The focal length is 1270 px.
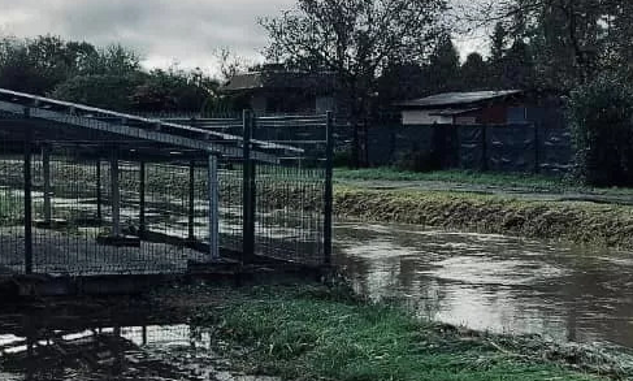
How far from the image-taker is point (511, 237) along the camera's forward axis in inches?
1022

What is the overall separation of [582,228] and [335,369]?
15.6 metres

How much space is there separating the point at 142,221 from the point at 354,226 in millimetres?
9923

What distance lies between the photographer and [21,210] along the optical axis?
89.4ft

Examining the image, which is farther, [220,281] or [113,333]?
[220,281]

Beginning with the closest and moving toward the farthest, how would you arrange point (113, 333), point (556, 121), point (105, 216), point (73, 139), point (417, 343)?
point (417, 343)
point (113, 333)
point (73, 139)
point (105, 216)
point (556, 121)

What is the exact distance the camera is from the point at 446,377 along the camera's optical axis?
9.19m

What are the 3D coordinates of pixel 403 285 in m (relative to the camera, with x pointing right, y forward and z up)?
(1.19, 17.44, -1.30)

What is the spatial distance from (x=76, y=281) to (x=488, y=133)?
28.4m

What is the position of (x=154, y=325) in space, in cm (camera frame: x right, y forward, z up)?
(-164, 1319, -138)

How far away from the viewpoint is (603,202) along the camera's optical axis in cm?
2833

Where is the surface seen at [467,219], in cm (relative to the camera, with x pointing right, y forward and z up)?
(339, 2853, -64)

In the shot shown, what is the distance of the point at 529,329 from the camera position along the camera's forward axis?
43.5 feet

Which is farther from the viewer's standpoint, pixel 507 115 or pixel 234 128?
pixel 507 115

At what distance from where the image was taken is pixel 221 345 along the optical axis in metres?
11.8

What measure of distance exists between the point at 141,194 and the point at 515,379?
40.4ft

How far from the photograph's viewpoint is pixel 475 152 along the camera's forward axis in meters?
42.4

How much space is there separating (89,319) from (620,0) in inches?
1237

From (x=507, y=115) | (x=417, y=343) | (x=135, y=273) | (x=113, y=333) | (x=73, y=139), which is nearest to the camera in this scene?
(x=417, y=343)

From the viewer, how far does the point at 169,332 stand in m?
12.8

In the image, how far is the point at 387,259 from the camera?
70.0 feet

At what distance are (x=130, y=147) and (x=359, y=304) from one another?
5.27 m

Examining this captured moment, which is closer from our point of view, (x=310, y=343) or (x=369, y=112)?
(x=310, y=343)
